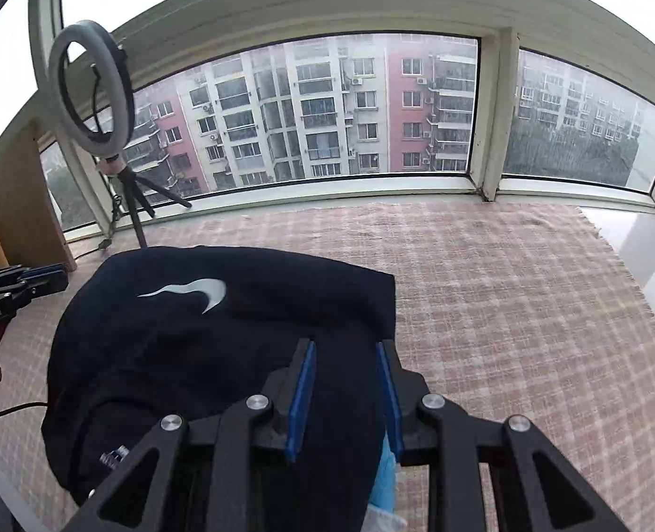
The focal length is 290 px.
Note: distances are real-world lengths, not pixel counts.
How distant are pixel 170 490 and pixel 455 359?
292 millimetres

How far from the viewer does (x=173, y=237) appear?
0.500 meters

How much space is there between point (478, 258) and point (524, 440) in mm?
363

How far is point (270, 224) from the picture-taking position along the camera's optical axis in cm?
47.9

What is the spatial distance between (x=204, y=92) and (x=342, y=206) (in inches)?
12.96

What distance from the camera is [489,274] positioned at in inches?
13.58

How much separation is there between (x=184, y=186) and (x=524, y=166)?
0.718 m

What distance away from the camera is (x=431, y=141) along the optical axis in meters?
0.475

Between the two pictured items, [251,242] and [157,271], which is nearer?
[157,271]

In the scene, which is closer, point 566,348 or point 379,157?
point 566,348

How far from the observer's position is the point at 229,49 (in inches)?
13.19

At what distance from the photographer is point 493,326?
0.293 metres

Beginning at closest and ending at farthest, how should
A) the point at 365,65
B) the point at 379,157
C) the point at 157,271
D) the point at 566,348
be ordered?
the point at 157,271 → the point at 566,348 → the point at 365,65 → the point at 379,157

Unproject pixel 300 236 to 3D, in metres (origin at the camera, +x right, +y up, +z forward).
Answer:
(-0.042, 0.046, 0.446)

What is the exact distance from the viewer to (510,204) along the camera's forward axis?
0.446 metres

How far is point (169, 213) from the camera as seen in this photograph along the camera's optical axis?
1.800 feet

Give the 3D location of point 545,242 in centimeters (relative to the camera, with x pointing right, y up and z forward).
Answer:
(35.1, 4.0, 37.1)
